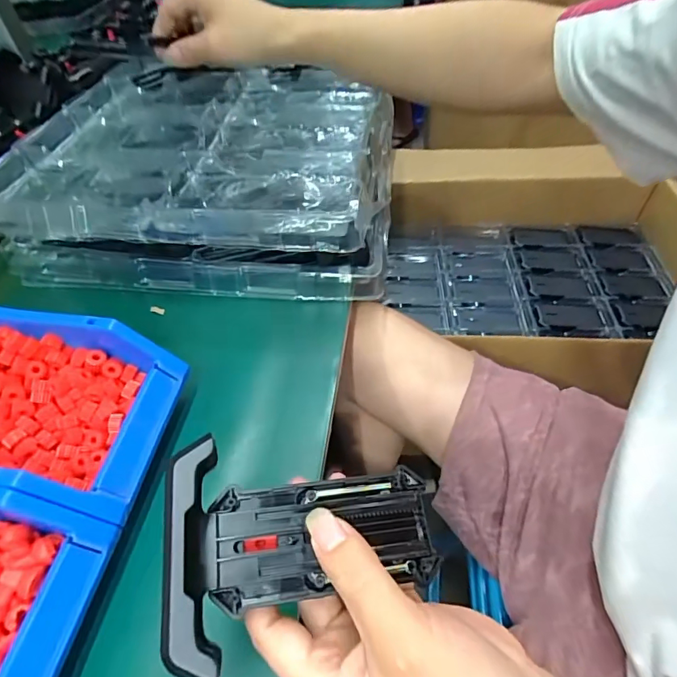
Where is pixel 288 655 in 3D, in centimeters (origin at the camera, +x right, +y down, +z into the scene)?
(-2.1, 13.4, 18.4)

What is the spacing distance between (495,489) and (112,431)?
0.362 m

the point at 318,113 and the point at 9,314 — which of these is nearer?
the point at 9,314

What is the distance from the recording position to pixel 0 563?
23.5 centimetres

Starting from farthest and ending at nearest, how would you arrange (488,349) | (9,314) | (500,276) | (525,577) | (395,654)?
(500,276) → (488,349) → (525,577) → (9,314) → (395,654)

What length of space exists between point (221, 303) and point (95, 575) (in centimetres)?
24.3

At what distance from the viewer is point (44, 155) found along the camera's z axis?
1.475ft

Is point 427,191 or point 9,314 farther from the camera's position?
point 427,191

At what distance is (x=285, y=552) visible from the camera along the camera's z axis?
0.658ft

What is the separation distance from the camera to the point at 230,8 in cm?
37.8

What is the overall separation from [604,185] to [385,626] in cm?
101.2

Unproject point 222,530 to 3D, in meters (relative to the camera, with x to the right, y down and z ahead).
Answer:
(-0.053, 0.089, 0.200)

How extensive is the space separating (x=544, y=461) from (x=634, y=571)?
0.124m

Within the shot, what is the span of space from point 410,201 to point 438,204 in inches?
2.65

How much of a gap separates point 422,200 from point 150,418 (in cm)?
70.7

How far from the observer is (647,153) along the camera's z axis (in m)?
0.347

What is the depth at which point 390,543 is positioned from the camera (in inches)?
8.21

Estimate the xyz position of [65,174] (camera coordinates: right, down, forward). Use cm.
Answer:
(-28.8, -17.3, 46.3)

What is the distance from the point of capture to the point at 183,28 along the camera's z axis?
0.419 m

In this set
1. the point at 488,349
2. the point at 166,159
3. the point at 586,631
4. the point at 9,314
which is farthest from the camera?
the point at 488,349

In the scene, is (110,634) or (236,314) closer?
(110,634)

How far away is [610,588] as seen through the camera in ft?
1.042

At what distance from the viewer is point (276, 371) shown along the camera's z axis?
1.205ft
